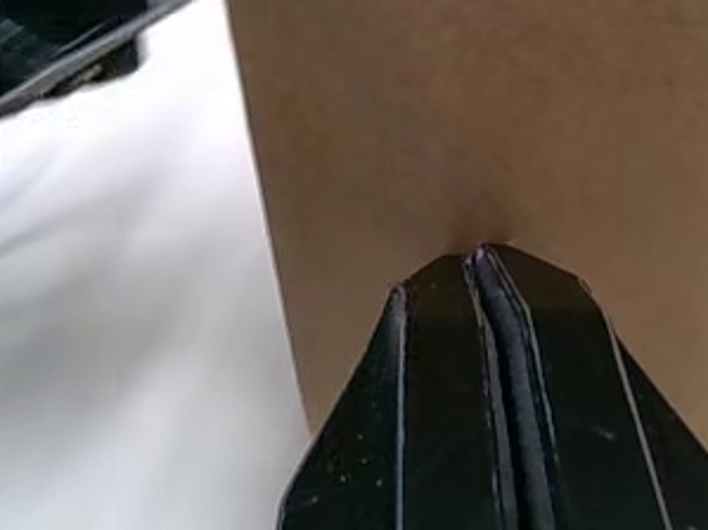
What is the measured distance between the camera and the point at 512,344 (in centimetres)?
7.2

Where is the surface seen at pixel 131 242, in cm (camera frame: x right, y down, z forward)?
(-6.7, -0.7, 28.9)

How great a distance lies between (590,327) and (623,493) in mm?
15

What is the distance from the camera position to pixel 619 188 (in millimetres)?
87

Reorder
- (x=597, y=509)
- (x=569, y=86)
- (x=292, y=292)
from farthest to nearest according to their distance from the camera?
1. (x=292, y=292)
2. (x=569, y=86)
3. (x=597, y=509)

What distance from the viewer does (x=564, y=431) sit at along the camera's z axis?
6.4 cm

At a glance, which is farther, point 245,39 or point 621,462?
point 245,39

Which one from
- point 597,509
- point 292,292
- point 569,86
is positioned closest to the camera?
point 597,509

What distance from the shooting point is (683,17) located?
0.075 metres

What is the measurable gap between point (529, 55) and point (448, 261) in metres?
0.021

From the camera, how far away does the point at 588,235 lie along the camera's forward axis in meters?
0.092

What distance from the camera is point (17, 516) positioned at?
216 millimetres

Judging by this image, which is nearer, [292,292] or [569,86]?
[569,86]

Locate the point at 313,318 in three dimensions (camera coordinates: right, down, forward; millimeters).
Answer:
(-5, 6, 116)

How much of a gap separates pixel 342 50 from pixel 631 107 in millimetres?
27

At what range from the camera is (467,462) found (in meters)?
0.063

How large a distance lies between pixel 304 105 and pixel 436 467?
4.5 centimetres

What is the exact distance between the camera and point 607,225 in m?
0.090

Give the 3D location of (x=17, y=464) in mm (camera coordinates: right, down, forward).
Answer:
(-79, 47, 229)

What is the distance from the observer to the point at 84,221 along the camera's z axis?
0.991 ft

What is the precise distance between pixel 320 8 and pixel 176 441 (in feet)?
0.513

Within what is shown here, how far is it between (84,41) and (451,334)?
7.3 cm
